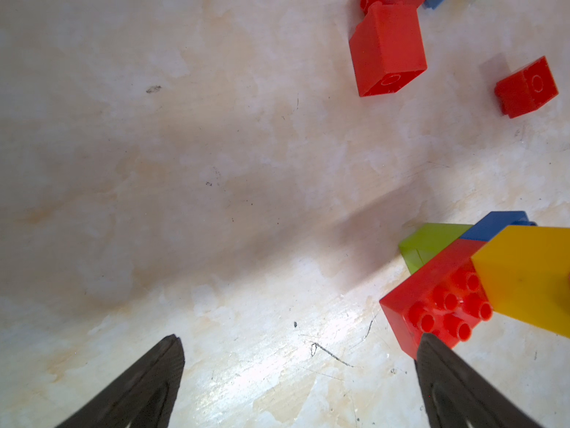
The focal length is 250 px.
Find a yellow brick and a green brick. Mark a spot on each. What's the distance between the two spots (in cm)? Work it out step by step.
Yellow brick: at (526, 262), depth: about 10.7 cm
Green brick: at (433, 236), depth: about 17.1 cm
Difference in the image plane: about 0.7 cm
Depth difference = 17.1 - 10.7 = 6.4 cm
Straight-line distance = sqrt(difference in the image plane^2 + depth difference^2) = sqrt(0.7^2 + 6.4^2) = 6.4 cm
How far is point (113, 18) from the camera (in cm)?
13.6
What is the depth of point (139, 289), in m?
0.137
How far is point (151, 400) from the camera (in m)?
0.081
